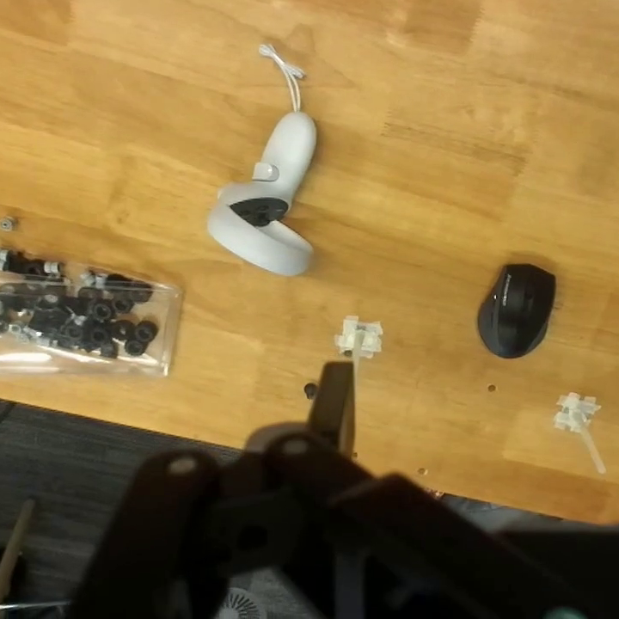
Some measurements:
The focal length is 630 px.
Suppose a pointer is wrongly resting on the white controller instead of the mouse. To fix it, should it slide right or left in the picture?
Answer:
Right.
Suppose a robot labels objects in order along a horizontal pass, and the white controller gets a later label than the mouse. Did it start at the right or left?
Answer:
Right.
